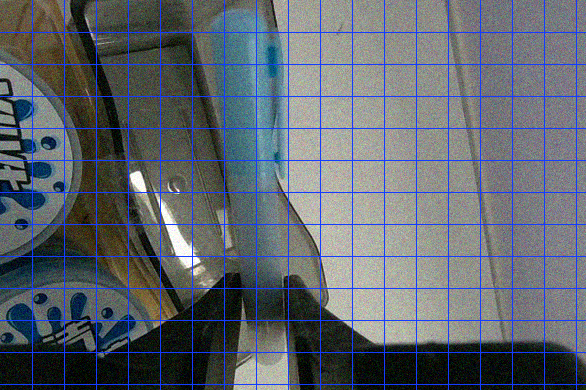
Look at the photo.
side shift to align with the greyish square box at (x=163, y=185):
56 millimeters left
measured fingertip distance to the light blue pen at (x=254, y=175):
51 millimeters
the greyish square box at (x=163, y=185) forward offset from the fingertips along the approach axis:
73 millimeters
